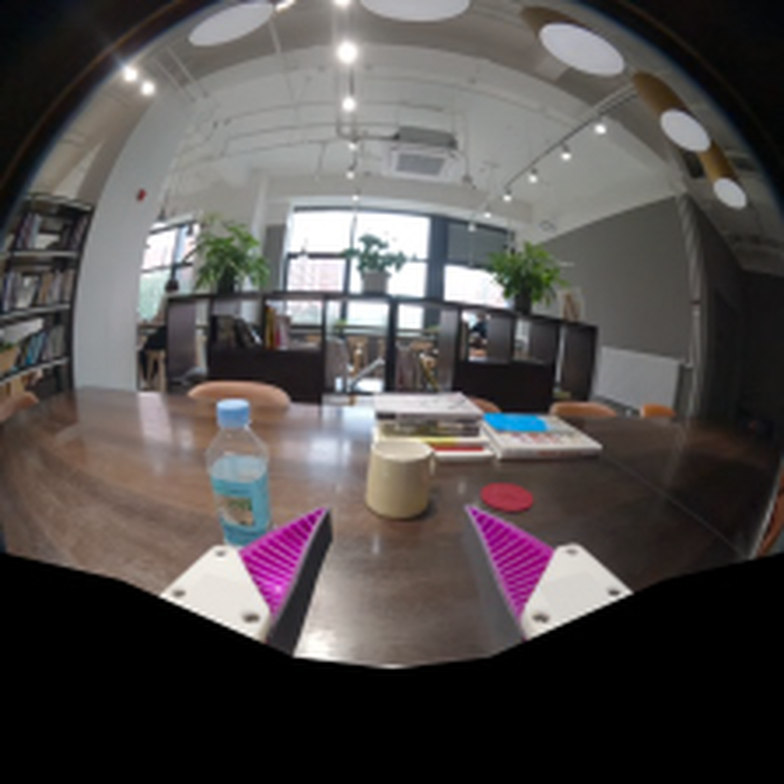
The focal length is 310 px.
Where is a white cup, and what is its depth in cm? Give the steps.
Location: (397, 470)
Opposite edges: (368, 474), (427, 481)
Size in pixels = √((427 − 368)² + (481 − 474)²) = 59 px
Actual size ≈ 7.8 cm
Depth = focal length × actual size ÷ size in pixels = 310 × 7.8 ÷ 59 = 41.0 cm
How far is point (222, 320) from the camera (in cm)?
164.3
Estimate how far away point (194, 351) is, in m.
1.947
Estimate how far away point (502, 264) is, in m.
1.831
